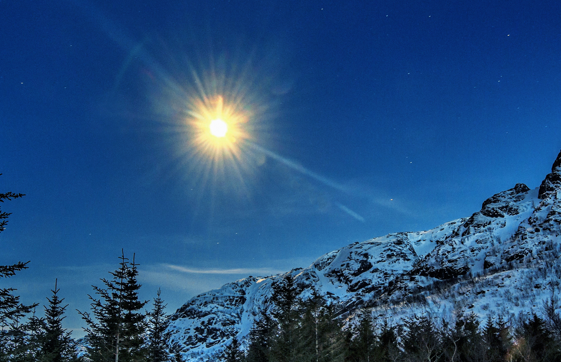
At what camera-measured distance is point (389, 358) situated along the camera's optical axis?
30.9 metres

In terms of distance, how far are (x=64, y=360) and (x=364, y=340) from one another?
23.6m

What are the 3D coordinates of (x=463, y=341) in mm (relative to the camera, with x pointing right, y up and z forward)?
(18136, -15874, 32190)

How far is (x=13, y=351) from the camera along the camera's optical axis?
14.2 meters

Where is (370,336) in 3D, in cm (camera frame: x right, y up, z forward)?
(928, -1581, 3514)

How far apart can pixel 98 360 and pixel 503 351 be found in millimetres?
32004

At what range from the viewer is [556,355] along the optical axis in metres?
27.6

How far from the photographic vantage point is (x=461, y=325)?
44.4m

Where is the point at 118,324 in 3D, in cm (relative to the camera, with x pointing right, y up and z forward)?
(-656, -632, 1729)

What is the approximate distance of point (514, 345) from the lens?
26.9m

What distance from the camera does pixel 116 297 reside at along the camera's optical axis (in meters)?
20.4

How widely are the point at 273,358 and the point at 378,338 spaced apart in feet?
66.5

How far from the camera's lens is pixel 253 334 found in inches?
1576

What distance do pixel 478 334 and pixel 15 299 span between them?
38.2 metres

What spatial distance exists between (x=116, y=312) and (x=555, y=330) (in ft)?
150

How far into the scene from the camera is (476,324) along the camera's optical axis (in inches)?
1491

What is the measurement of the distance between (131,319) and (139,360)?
10.7ft

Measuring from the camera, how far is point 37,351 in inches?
630
